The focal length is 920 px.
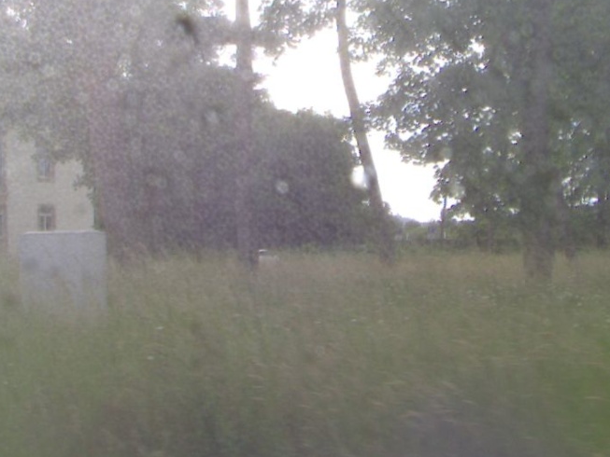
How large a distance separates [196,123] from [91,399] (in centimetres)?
2280

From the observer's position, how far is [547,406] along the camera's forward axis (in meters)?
4.47

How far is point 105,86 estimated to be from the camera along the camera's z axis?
1275cm

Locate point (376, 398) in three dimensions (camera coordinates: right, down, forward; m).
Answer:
(0.37, 0.85, 4.72)

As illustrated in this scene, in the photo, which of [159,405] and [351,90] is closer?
[159,405]

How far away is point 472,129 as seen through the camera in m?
19.2

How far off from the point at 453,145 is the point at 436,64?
1.80m

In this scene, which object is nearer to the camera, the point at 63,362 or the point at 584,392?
the point at 584,392

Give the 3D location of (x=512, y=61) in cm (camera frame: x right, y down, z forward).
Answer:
(418, -322, 1861)

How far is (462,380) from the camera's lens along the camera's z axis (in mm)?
4585

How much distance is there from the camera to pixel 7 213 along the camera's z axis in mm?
53327

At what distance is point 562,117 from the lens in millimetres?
19952

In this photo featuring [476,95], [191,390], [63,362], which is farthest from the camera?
[476,95]

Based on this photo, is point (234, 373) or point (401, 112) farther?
point (401, 112)

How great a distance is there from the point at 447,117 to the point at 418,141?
2.88 ft

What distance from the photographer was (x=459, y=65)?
18079mm

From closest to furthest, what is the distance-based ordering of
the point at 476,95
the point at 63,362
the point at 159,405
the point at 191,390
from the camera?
the point at 191,390 → the point at 159,405 → the point at 63,362 → the point at 476,95

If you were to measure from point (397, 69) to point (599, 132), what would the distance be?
4.53m

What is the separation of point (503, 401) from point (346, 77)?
3138 cm

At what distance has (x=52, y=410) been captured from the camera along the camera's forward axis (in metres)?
5.22

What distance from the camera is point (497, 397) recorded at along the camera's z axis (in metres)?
3.99

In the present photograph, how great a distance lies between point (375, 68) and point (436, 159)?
15.0 ft

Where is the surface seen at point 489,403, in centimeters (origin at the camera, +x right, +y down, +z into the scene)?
(85, 78, 421)
